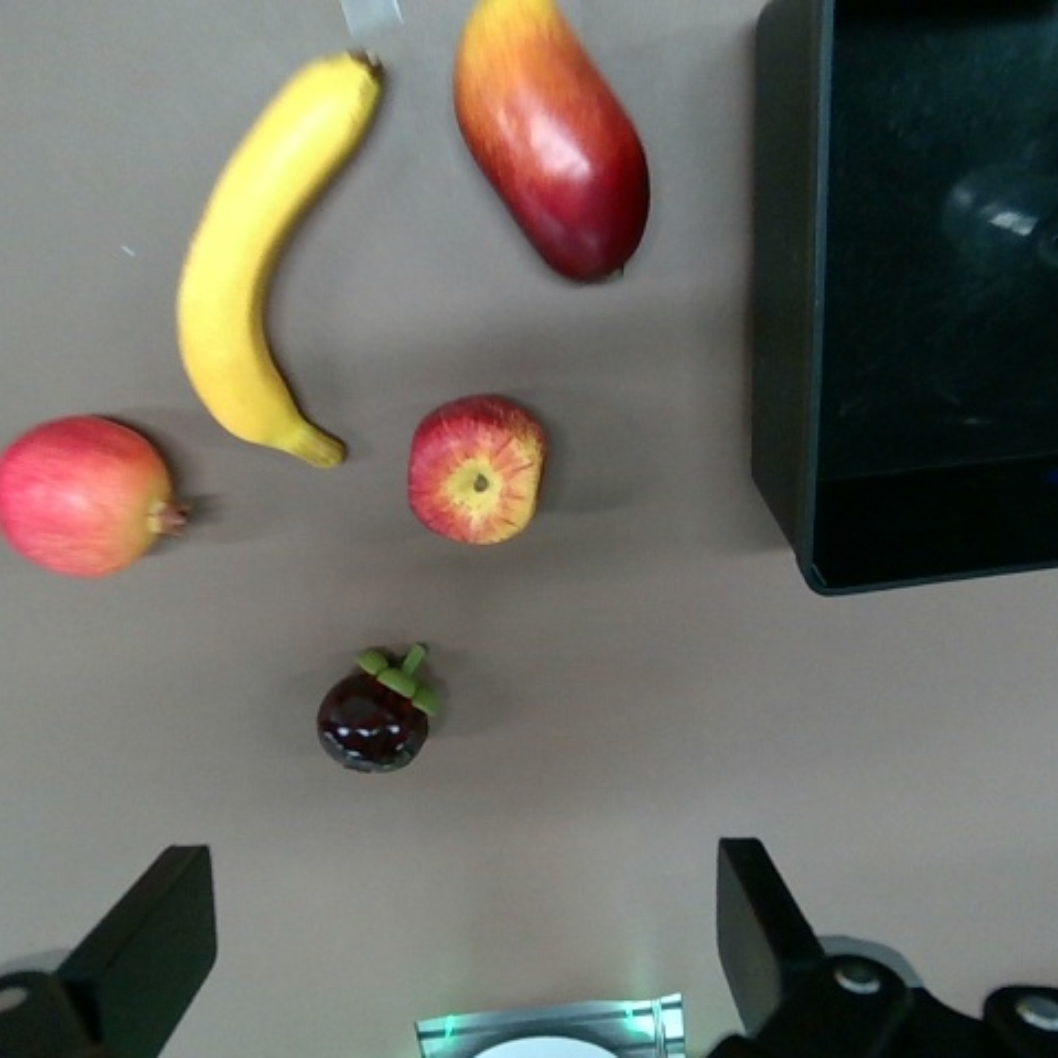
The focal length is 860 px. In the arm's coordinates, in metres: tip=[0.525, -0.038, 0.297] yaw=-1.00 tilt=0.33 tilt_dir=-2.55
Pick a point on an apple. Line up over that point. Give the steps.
Apple: at (477, 450)
Going straight down, the gripper lands at: (496, 455)
Offset right in the picture ≈ -0.009 m
Offset up in the picture ≈ 0.002 m
Picture right, in the arm's axes = (cos(yaw), sin(yaw)) = (cos(-1.00), sin(-1.00)) = (0.540, -0.841)
Picture up, in the arm's axes = (-sin(yaw), cos(yaw)) = (0.841, 0.540)
Move = offset right × picture right + offset up × picture up = -0.009 × (0.540, -0.841) + 0.002 × (0.841, 0.540) = (-0.003, 0.009) m
New position = tip + move = (0.525, -0.038) + (-0.003, 0.009) = (0.522, -0.029) m
Length of the move = √((-0.003)² + 0.009²) = 0.009 m
Lined up to begin with (within 0.02 m)? 0.009 < 0.02, so yes
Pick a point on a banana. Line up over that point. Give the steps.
Banana: at (314, 122)
Going straight down, the gripper lands at: (496, 455)
Offset right in the picture ≈ -0.073 m
Offset up in the picture ≈ 0.140 m
Picture right, in the arm's axes = (cos(yaw), sin(yaw)) = (cos(-1.00), sin(-1.00)) = (0.540, -0.841)
Picture up, in the arm's axes = (-sin(yaw), cos(yaw)) = (0.841, 0.540)
Move = offset right × picture right + offset up × picture up = -0.073 × (0.540, -0.841) + 0.140 × (0.841, 0.540) = (0.078, 0.137) m
New position = tip + move = (0.525, -0.038) + (0.078, 0.137) = (0.603, 0.099) m
Length of the move = √(0.078² + 0.137²) = 0.158 m
Lined up to begin with (within 0.02 m)? 0.158 ≥ 0.02, so no
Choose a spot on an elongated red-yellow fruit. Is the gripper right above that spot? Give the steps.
Elongated red-yellow fruit: at (549, 133)
Going straight down, the gripper lands at: (496, 455)
Offset right in the picture ≈ 0.025 m
Offset up in the picture ≈ 0.134 m
Picture right, in the arm's axes = (cos(yaw), sin(yaw)) = (cos(-1.00), sin(-1.00)) = (0.540, -0.841)
Picture up, in the arm's axes = (-sin(yaw), cos(yaw)) = (0.841, 0.540)
Move = offset right × picture right + offset up × picture up = 0.025 × (0.540, -0.841) + 0.134 × (0.841, 0.540) = (0.126, 0.051) m
New position = tip + move = (0.525, -0.038) + (0.126, 0.051) = (0.651, 0.013) m
Length of the move = √(0.126² + 0.051²) = 0.136 m
Lined up (within 0.02 m)? 0.136 ≥ 0.02, so no
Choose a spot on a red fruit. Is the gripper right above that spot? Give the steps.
Red fruit: at (80, 490)
Going straight down, the gripper lands at: (496, 455)
Offset right in the picture ≈ -0.192 m
Offset up in the picture ≈ -0.012 m
Picture right, in the arm's axes = (cos(yaw), sin(yaw)) = (cos(-1.00), sin(-1.00)) = (0.540, -0.841)
Picture up, in the arm's axes = (-sin(yaw), cos(yaw)) = (0.841, 0.540)
Move = offset right × picture right + offset up × picture up = -0.192 × (0.540, -0.841) + (-0.012) × (0.841, 0.540) = (-0.114, 0.155) m
New position = tip + move = (0.525, -0.038) + (-0.114, 0.155) = (0.411, 0.117) m
Length of the move = √((-0.114)² + 0.155²) = 0.192 m
Lined up (within 0.02 m)? 0.192 ≥ 0.02, so no
